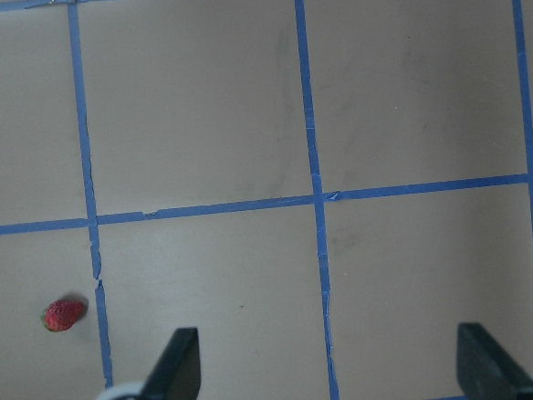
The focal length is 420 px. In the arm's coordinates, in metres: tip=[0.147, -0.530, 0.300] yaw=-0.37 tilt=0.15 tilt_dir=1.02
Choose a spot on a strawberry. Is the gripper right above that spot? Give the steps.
Strawberry: at (59, 317)
Spot straight below the gripper: (301, 248)
Offset right in the image ~ -0.246 m
Offset up in the image ~ -0.060 m
Image right, in the arm's axes = (cos(yaw), sin(yaw)) = (cos(-0.37), sin(-0.37)) = (0.932, -0.362)
Image up, in the arm's axes = (-sin(yaw), cos(yaw)) = (0.362, 0.932)
Move = offset right * image right + offset up * image up = -0.246 * (0.932, -0.362) + (-0.060) * (0.362, 0.932) = (-0.251, 0.033) m
New position = tip + move = (0.147, -0.530) + (-0.251, 0.033) = (-0.104, -0.497) m
Length of the move = sqrt((-0.251)**2 + 0.033**2) = 0.253 m
Lined up (within 0.02 m)? 0.253 >= 0.02, so no
